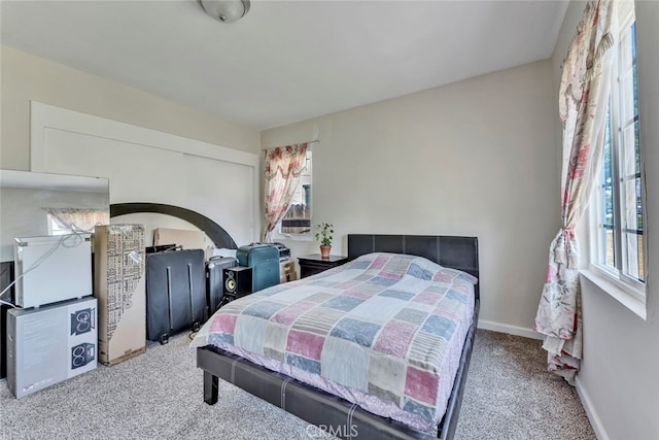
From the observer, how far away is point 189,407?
70.2 inches

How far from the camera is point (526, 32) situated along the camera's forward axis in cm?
225

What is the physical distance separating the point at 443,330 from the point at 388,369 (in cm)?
42

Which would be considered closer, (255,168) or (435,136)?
(435,136)

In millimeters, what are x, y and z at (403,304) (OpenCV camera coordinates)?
(489, 561, 1834)

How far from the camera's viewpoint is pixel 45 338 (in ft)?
6.63

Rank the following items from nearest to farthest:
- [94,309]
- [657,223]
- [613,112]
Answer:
1. [657,223]
2. [613,112]
3. [94,309]

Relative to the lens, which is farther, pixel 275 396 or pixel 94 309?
pixel 94 309

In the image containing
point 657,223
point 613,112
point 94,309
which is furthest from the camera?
point 94,309

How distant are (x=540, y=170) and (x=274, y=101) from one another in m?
3.04

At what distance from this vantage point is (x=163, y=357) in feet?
8.02

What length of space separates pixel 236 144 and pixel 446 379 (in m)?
4.08

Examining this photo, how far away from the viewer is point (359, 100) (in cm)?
351

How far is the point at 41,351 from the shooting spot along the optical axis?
1992mm

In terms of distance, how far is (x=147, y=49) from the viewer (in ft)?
7.91

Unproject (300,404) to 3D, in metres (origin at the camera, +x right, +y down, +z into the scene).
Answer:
(-0.15, 0.93, 1.39)

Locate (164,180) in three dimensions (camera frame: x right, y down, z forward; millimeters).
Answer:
(-2034, -482, 3398)

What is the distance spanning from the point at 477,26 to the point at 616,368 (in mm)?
2386

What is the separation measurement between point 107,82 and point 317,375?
3.53 m

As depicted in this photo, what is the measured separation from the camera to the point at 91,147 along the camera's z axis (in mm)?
2820

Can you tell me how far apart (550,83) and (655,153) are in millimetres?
2219

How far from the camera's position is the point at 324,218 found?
13.2 feet

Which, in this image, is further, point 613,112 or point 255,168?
point 255,168
